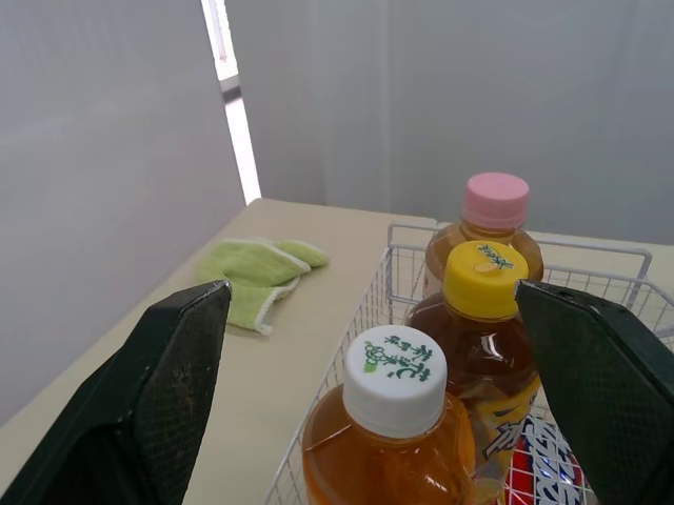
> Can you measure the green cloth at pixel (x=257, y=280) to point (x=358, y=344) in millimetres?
465 mm.
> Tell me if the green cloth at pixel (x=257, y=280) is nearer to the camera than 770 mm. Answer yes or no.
Yes.
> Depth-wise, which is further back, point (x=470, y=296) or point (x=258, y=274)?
Point (x=258, y=274).
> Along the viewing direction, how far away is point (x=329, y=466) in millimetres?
129 mm.
